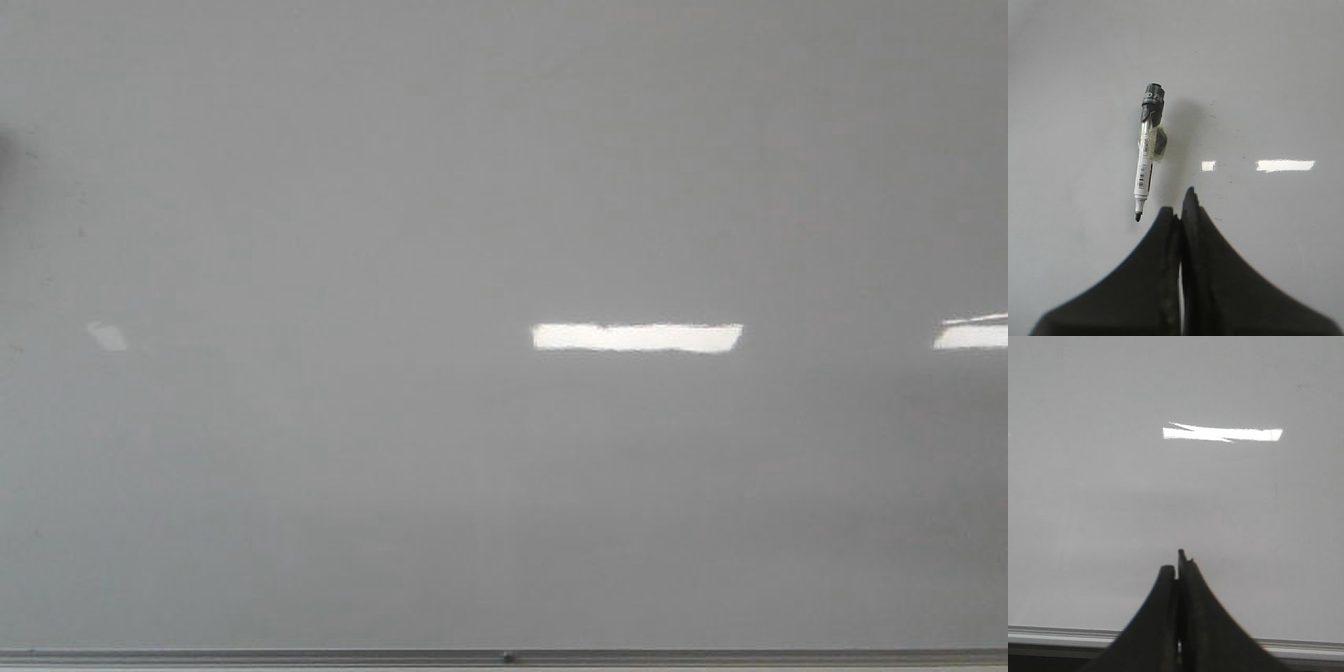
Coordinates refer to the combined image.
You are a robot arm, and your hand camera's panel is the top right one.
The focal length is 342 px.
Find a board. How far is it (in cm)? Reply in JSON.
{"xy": [1309, 84], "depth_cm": 37.6}
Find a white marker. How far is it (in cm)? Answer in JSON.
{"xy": [1146, 161], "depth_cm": 34.1}
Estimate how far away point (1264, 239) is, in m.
0.359
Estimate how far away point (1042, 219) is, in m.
0.359
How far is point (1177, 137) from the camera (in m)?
0.368
